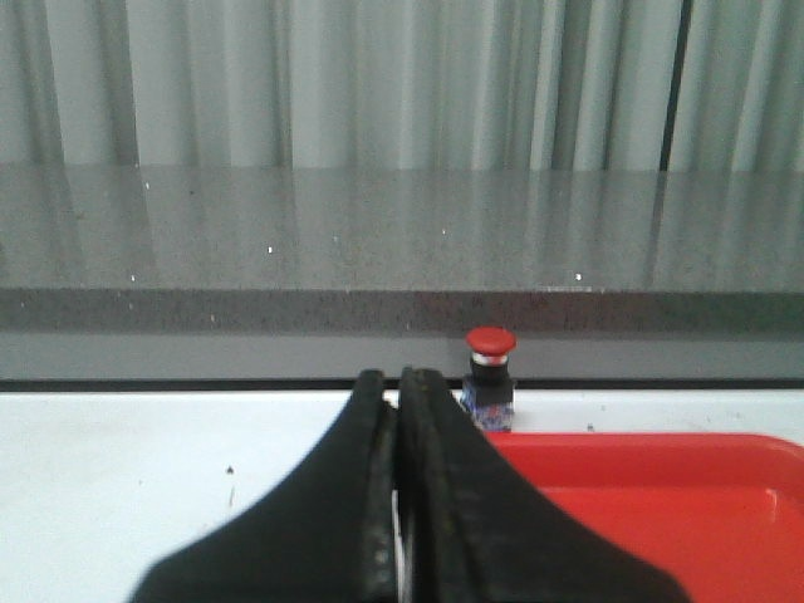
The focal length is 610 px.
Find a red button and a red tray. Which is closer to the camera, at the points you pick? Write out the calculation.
Red button: pixel (486, 339), depth: about 47.3 cm
Red tray: pixel (707, 505), depth: about 40.2 cm
Comparison: 40.2 < 47.3
Answer: red tray
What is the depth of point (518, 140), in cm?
100.2
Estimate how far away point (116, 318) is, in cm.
52.4
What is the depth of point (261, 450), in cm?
46.1
